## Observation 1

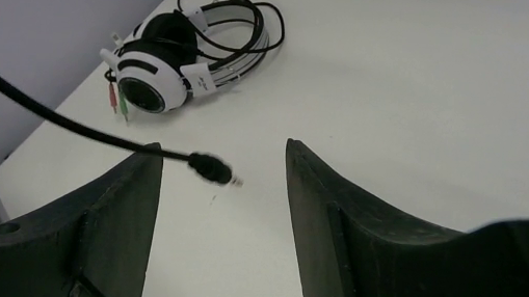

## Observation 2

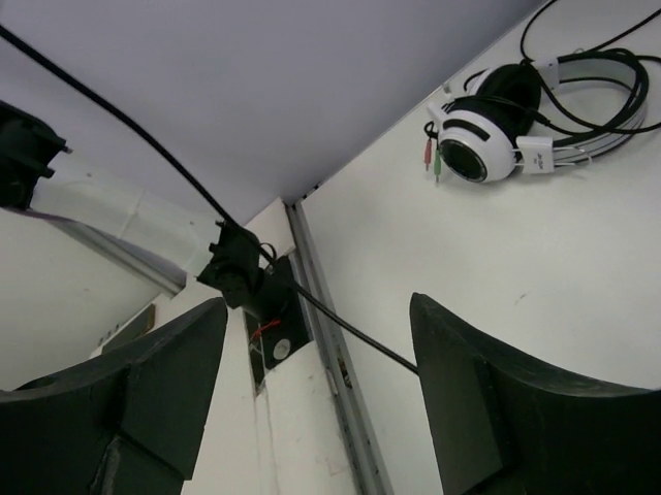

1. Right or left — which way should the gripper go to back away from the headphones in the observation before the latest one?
Right
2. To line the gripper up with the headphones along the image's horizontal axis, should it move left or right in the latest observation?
Right
